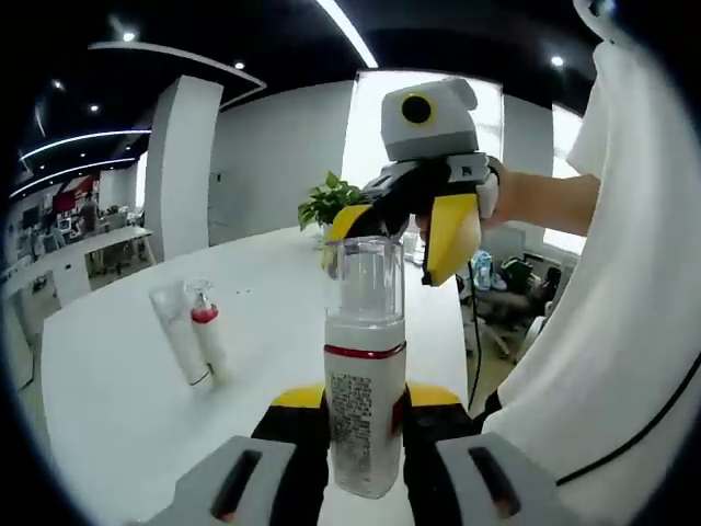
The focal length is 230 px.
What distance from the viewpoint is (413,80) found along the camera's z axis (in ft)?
6.10

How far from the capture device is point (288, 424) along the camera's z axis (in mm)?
69

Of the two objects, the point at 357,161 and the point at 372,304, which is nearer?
the point at 372,304

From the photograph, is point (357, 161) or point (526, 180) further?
point (357, 161)

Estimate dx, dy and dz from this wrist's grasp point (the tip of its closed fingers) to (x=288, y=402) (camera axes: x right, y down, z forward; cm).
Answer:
(-2.8, 0.2, -4.1)

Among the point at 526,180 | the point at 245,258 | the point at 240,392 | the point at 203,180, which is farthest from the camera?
the point at 203,180

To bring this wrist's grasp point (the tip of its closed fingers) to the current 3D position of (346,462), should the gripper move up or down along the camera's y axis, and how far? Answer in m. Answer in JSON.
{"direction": "down", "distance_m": 0.035}

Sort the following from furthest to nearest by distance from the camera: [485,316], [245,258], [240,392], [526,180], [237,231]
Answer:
[237,231], [485,316], [245,258], [240,392], [526,180]

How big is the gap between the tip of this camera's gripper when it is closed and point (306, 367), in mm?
288

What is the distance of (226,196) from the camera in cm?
288.9

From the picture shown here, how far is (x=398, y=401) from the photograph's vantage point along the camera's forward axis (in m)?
0.08

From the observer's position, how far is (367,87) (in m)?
2.03

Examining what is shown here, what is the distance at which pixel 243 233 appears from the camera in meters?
2.98

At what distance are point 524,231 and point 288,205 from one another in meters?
2.57

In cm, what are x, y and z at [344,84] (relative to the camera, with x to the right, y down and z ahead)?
(-19.4, -229.3, 205.8)

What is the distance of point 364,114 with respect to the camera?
2156 mm

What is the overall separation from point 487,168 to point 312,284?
2.129 ft

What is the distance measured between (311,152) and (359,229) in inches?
109.43

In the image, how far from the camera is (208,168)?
2.08m

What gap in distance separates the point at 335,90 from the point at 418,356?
9.697ft

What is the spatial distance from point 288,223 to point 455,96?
2.86m

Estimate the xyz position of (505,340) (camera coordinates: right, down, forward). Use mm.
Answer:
(1203, 525, 1604)

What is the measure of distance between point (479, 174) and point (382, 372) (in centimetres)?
11.4

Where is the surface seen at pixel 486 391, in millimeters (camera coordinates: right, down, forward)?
(808, 735, 1194)

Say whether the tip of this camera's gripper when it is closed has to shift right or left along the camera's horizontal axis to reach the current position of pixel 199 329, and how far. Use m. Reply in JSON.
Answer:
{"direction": "left", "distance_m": 0.228}

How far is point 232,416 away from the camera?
0.807 ft

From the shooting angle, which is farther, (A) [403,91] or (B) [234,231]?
(B) [234,231]
